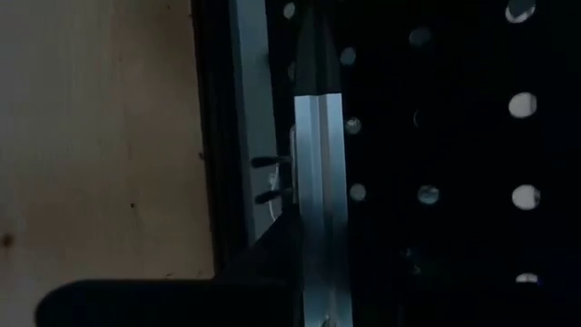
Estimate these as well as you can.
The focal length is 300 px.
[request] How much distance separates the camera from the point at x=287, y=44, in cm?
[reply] 16.0cm
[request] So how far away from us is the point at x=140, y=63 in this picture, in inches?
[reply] 6.1in
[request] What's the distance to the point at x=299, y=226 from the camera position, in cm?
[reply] 8.8cm
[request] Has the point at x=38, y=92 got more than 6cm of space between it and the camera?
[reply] yes
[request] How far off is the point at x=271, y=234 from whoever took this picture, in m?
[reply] 0.080m
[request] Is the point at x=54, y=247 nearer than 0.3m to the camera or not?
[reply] yes
